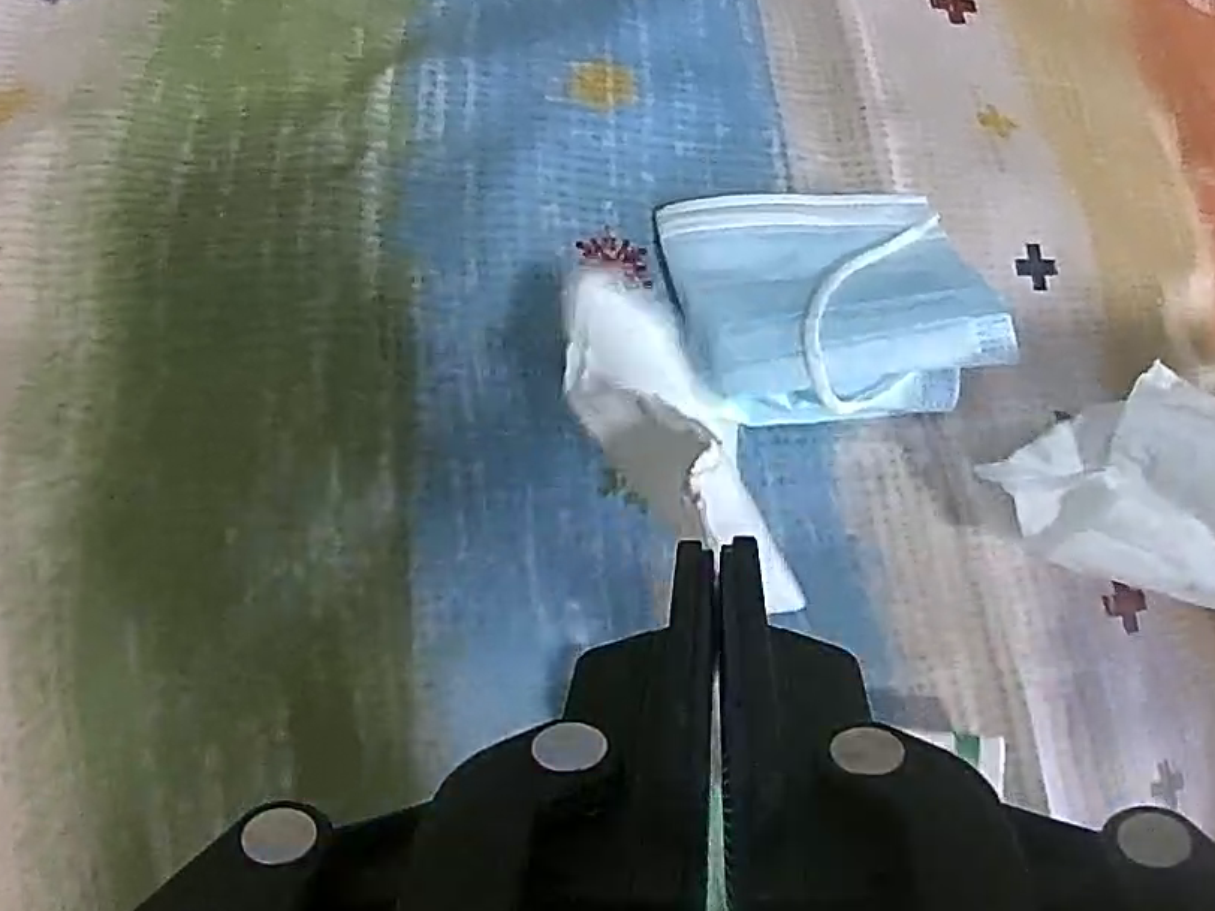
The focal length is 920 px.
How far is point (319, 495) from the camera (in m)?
0.201
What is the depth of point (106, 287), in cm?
20.4
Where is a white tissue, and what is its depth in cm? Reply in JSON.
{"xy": [1160, 492], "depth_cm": 19.5}
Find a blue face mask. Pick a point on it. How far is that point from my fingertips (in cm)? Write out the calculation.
Where the fingertips would meet: at (710, 590), depth ≈ 13.1 cm
Blue face mask: at (819, 310), depth ≈ 24.7 cm
Forward = object depth − fingertip depth = 24.7 − 13.1 = 11.6 cm
Right of the fingertips ≈ 2.9 cm
Down from the fingertips ≈ -4.6 cm
Distance = √(forward² + right² + down²) = √(11.6² + 2.9² + (-4.6)²) = 12.8 cm
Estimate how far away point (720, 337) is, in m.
0.246
